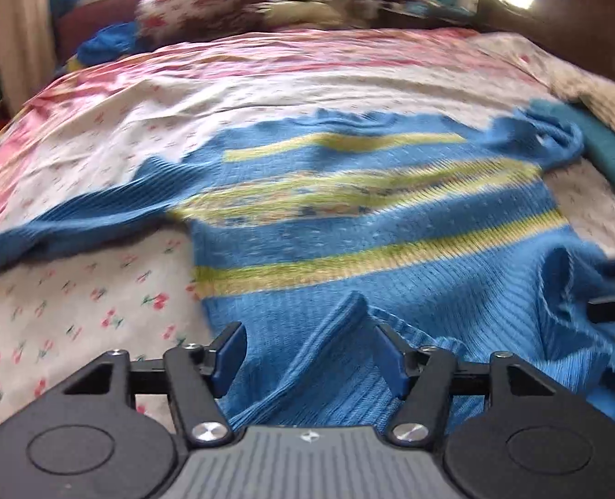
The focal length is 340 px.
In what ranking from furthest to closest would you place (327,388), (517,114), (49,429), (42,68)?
(42,68) → (517,114) → (327,388) → (49,429)

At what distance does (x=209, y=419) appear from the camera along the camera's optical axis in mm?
64

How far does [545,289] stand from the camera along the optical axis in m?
0.200

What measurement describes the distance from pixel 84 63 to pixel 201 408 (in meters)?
1.999

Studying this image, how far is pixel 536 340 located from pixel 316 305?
147 millimetres

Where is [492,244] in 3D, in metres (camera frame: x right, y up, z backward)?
(0.147, 0.004, -0.246)

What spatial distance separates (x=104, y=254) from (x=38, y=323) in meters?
0.079

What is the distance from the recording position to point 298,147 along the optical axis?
320 mm

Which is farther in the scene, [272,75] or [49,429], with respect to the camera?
[272,75]

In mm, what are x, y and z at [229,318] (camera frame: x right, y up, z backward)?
(-47, -41, -198)

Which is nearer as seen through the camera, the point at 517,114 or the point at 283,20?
the point at 517,114

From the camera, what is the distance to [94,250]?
0.794 ft

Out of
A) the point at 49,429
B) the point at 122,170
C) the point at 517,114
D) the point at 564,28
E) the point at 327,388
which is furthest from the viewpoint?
the point at 564,28

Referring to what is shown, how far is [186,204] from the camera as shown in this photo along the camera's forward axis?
24.8 centimetres

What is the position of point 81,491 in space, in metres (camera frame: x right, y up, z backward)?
(-0.037, -0.040, -0.036)

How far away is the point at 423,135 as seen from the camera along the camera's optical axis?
1.175 feet

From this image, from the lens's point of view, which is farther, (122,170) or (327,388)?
(122,170)

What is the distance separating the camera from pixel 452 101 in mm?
514

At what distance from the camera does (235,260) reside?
0.733 ft

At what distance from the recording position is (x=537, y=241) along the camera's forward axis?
246 millimetres

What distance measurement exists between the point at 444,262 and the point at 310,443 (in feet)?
0.645

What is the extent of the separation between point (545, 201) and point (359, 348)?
0.256 meters

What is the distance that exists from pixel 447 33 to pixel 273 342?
153.4cm
